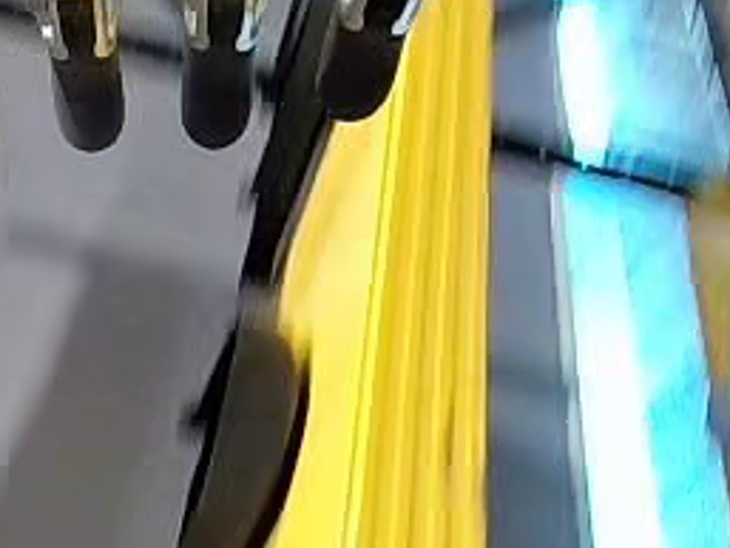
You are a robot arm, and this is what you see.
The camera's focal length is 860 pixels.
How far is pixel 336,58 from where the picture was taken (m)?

0.173 m

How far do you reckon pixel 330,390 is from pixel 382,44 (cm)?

29.4 cm

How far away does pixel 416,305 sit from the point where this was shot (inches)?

16.9 in

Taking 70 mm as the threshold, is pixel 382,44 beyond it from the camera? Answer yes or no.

yes

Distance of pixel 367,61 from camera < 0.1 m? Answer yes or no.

no

